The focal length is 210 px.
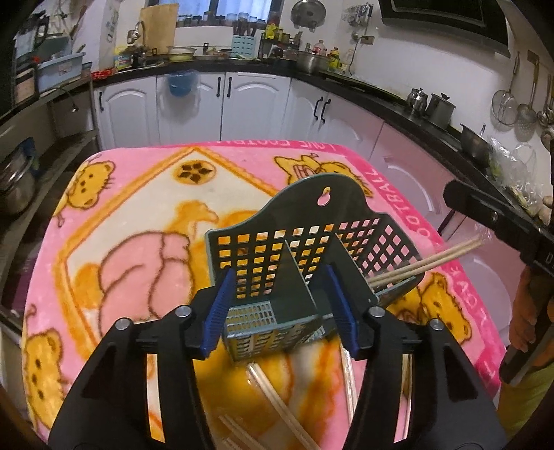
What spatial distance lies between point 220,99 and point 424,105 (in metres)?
1.111

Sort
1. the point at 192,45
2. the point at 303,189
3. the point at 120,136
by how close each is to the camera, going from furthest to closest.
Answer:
the point at 192,45 → the point at 120,136 → the point at 303,189

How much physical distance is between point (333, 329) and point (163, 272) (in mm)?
208

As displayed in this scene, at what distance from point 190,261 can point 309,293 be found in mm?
176

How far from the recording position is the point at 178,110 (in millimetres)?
1053

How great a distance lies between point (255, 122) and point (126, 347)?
139.4 centimetres

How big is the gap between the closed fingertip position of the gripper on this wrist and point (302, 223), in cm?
5.1

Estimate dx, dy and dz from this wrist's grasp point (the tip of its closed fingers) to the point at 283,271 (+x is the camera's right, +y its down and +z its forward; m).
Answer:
(0.006, 0.010, 0.050)

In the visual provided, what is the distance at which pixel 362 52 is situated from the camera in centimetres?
113.7

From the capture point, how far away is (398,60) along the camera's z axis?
0.887 metres

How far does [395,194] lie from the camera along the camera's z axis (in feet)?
1.571

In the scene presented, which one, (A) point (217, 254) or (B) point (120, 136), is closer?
(A) point (217, 254)

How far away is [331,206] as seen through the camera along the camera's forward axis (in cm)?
16.3

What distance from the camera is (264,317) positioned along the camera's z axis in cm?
21.8

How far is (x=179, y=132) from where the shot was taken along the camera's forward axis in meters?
1.159

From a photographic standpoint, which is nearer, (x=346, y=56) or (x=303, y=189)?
(x=303, y=189)

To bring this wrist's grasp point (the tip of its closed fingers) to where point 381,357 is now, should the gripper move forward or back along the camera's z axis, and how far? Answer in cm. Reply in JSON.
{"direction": "back", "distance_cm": 7.9}

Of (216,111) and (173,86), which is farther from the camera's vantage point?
(216,111)

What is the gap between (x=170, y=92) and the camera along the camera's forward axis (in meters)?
0.956

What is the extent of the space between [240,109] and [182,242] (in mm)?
1156

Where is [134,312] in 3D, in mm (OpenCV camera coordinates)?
(-161, 105, 186)

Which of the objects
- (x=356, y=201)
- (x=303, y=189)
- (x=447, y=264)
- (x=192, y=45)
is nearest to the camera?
(x=303, y=189)

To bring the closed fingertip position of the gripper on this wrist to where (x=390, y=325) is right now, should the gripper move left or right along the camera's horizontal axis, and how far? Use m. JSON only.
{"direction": "right", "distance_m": 0.044}

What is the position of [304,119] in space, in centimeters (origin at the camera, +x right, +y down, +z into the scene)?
(15.2, -55.0, 107.0)

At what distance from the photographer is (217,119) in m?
1.183

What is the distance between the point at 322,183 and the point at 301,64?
1382mm

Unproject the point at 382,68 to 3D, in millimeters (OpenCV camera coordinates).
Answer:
(709, -1019, 1025)
